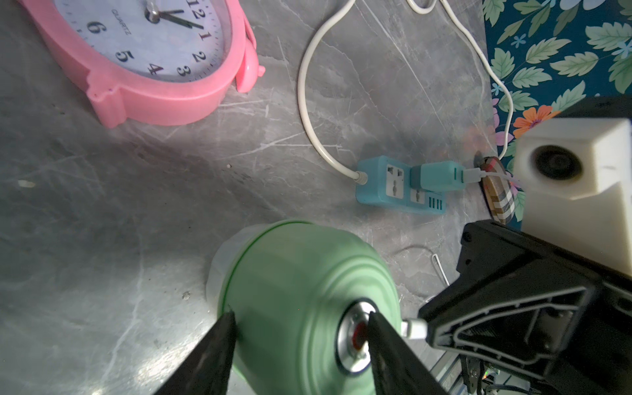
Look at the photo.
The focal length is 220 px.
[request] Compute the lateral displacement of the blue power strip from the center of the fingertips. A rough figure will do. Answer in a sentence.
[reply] I'd say 0.09 metres right.
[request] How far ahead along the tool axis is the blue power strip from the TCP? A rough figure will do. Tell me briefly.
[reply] Still 0.16 metres.
